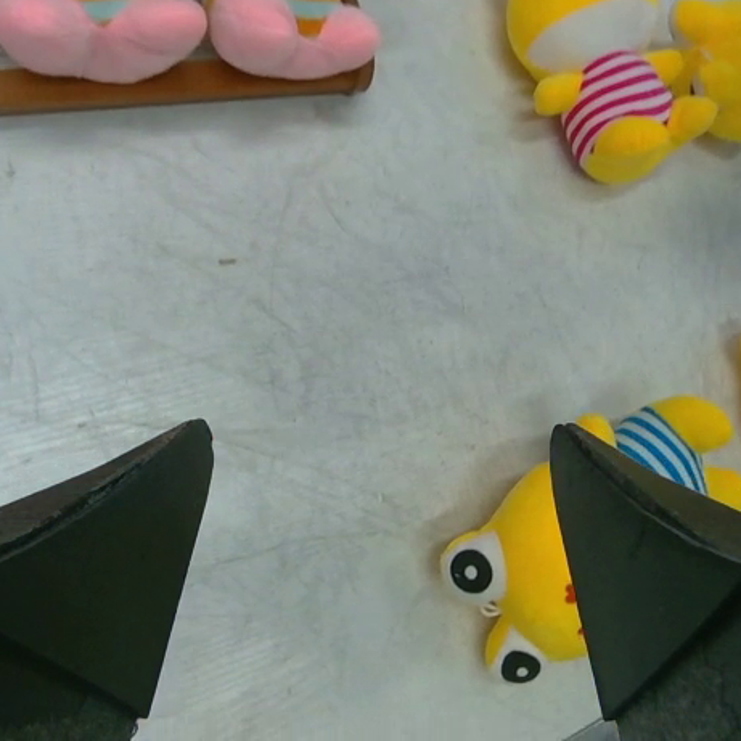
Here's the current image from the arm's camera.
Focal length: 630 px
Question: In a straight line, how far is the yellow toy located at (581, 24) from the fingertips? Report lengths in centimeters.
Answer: 40.4 cm.

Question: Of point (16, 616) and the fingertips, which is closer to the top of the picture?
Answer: The fingertips.

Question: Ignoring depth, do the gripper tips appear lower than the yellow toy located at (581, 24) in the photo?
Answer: Yes.

